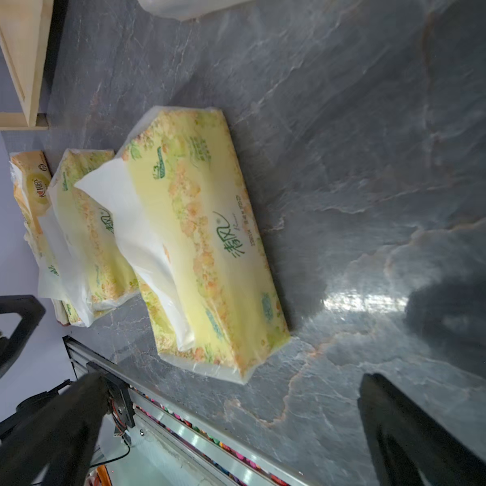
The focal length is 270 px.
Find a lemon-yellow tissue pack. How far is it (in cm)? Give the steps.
Pixel: (171, 188)
Edge pixels: (136, 124), (256, 366)
Span in the image = √((256 − 136)² + (366 − 124)²) = 270 px
Actual span ≈ 12.3 cm
Depth = focal length × actual span ÷ span in the image = 270 × 12.3 ÷ 270 = 12.3 cm
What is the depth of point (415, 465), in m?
0.067
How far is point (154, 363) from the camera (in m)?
0.297
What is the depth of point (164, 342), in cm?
17.3
